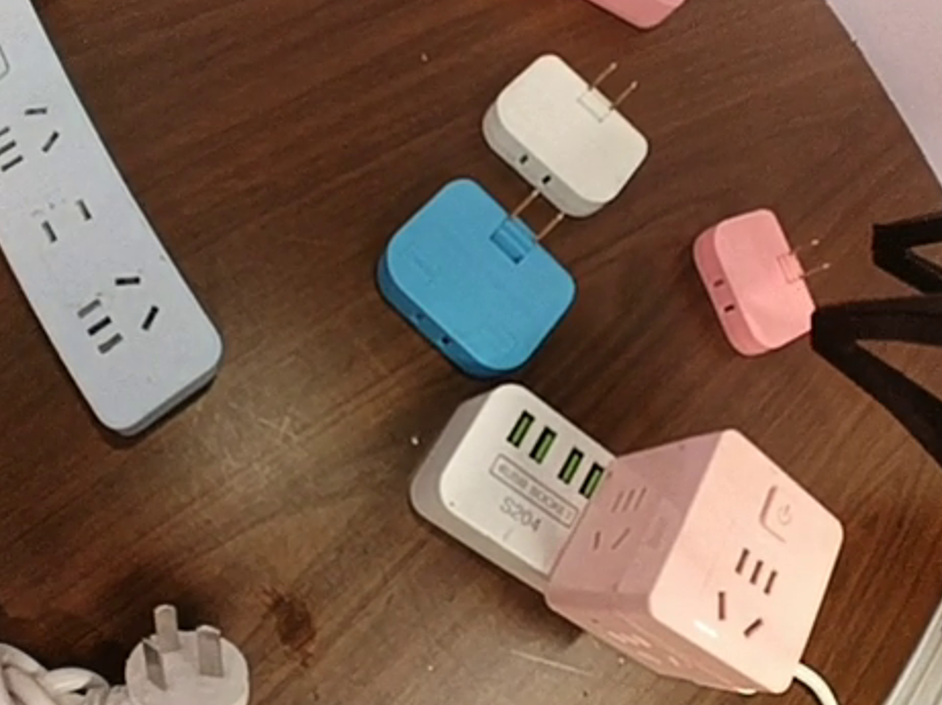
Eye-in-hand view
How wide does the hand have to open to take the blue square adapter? around 6.4 cm
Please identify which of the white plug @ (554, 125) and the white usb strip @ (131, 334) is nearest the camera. the white usb strip
